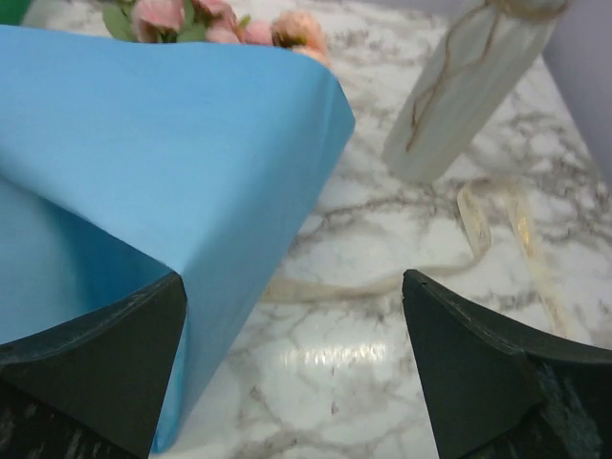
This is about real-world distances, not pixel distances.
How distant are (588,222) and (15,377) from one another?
1.932 ft

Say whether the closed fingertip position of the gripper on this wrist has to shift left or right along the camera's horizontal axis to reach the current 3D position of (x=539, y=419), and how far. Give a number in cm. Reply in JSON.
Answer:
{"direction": "right", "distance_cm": 4.5}

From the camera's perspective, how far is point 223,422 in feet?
1.00

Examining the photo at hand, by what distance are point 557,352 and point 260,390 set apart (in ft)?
0.95

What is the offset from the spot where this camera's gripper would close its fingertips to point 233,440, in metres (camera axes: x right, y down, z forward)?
(-0.054, 0.149, 0.152)

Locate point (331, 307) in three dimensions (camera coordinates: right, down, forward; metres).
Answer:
(0.022, 0.074, 0.367)

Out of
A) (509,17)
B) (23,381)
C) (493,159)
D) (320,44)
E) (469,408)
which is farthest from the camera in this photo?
(493,159)

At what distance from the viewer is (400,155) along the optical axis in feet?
1.40

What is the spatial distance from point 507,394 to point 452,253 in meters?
0.37

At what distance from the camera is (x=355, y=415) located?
326mm

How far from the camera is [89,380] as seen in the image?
83 mm

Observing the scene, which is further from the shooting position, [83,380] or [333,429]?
[333,429]

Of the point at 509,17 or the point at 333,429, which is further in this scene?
the point at 333,429

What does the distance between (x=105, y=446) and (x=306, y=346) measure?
0.27 meters

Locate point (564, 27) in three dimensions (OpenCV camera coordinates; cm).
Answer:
(44.4, -35.5, 64.4)

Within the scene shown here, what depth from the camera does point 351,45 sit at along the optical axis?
55.6cm

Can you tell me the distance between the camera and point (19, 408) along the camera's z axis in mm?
63

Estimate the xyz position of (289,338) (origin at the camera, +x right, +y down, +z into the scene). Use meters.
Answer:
(-0.018, 0.099, 0.345)

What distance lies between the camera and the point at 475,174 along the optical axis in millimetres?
482

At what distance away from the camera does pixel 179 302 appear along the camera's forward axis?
0.458ft

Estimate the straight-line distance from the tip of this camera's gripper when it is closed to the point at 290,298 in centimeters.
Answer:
21.8

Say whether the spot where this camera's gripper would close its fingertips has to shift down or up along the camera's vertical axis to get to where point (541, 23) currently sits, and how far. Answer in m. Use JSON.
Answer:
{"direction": "up", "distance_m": 0.174}

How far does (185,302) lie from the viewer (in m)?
0.15

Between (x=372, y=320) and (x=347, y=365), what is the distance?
1.99 inches

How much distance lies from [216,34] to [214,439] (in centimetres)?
41.0

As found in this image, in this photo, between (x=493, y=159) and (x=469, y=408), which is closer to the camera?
(x=469, y=408)

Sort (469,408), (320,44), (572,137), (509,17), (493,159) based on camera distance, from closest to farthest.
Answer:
1. (469,408)
2. (509,17)
3. (320,44)
4. (493,159)
5. (572,137)
